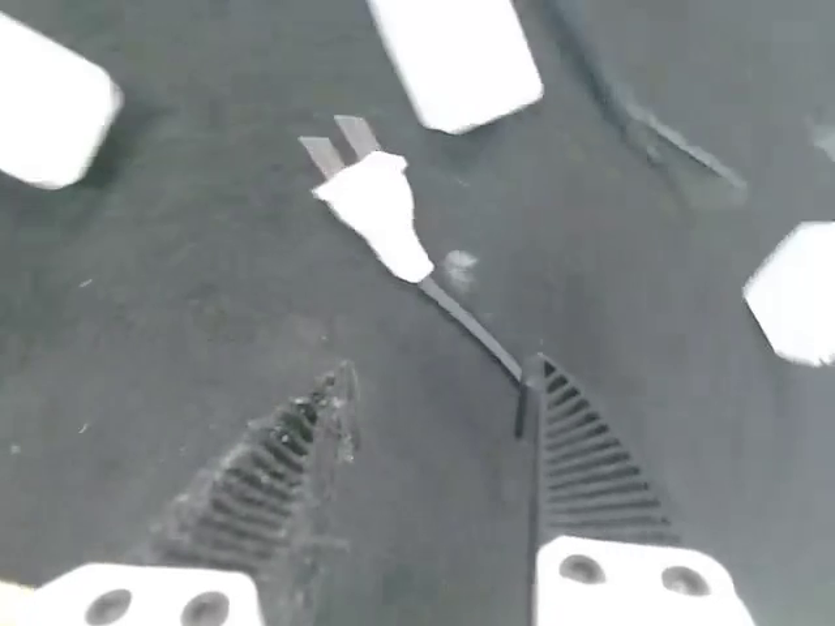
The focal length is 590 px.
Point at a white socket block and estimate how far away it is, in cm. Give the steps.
Location: (458, 52)
Edge pixels: (398, 73), (521, 25)
Span in the image = √((521 - 398)² + (73 - 25)²) = 132 px
Real span ≈ 4.1 cm
Distance = focal length × real span / span in the image = 590 × 4.1 / 132 = 18.3 cm
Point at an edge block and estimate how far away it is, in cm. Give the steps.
Location: (795, 305)
Edge pixels: (788, 234), (788, 360)
Span in the image = 360 - 234 = 126 px
Real span ≈ 5.8 cm
Distance = focal length × real span / span in the image = 590 × 5.8 / 126 = 27.2 cm
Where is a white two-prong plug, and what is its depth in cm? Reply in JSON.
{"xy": [373, 202], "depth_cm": 19.6}
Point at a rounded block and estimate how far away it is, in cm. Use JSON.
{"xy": [47, 118], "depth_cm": 14.5}
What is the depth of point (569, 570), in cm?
7.8
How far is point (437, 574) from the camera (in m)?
0.220
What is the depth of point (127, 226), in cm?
17.0
